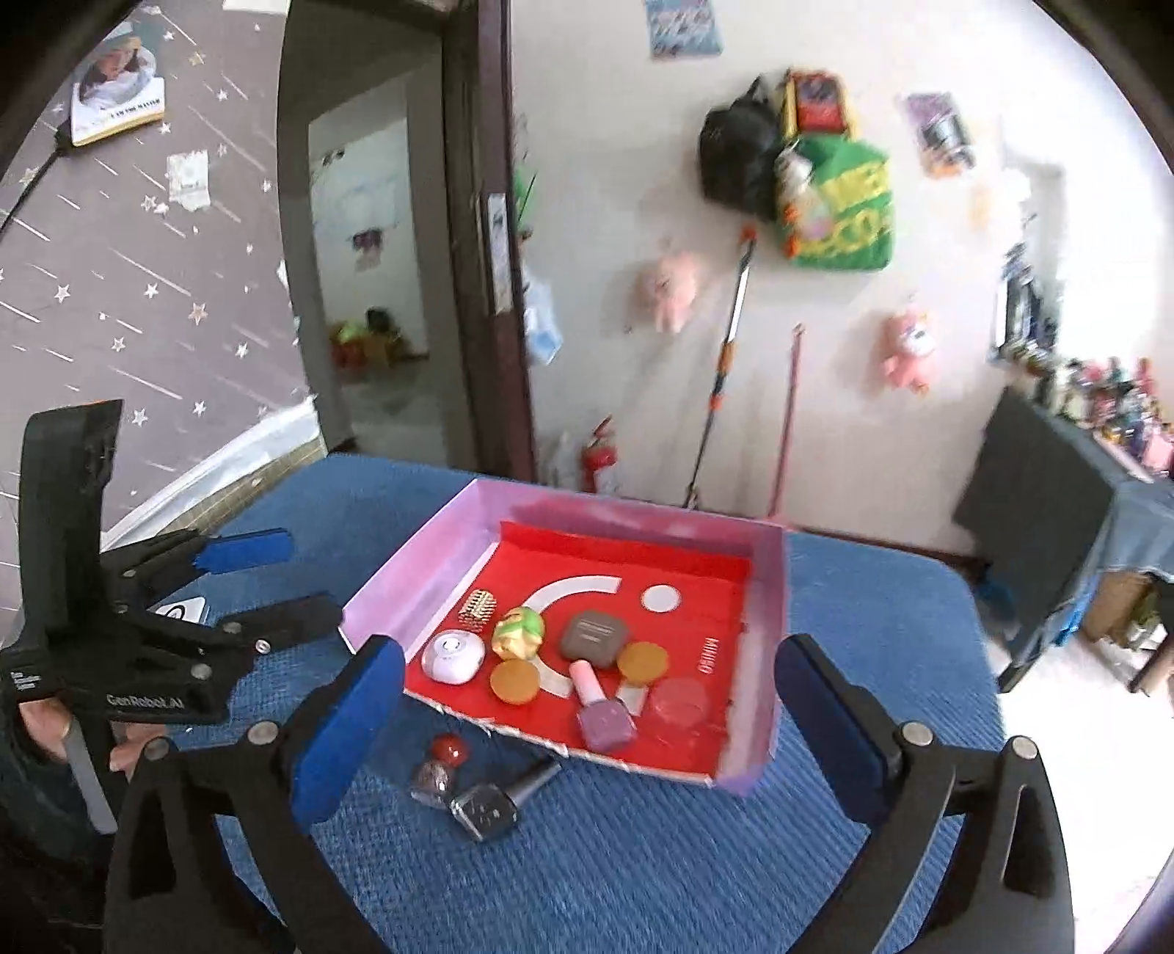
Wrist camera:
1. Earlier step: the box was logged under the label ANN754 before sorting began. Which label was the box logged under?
The box was logged under the label ANN754.
2. Would you say the grey case seen at (593, 637) is wider than 0.77 inches? Reply YES or NO.
YES
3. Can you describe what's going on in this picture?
Two black grippers with blue pads are at a blue cloth-covered table, where a shallow box holds several small items and a few little bottles lie just in front of it.
4. How far off is the grey case seen at (593, 637) from the red-capped bottle seen at (441, 767)?
That's roughly 5.8 inches.
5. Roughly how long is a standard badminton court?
About 13.4 metres
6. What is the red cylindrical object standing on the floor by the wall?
A fire extinguisher
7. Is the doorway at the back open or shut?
Open
